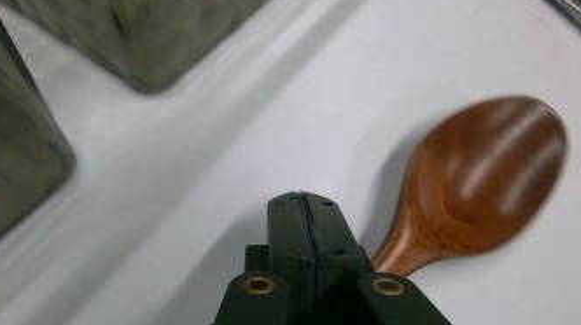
the spoon near 489,158 how wide
Answer in cm. No need to be exact.
Approximately 4 cm
distance camera the spoon near 489,158
Answer in cm. No need to be exact.
Approximately 11 cm
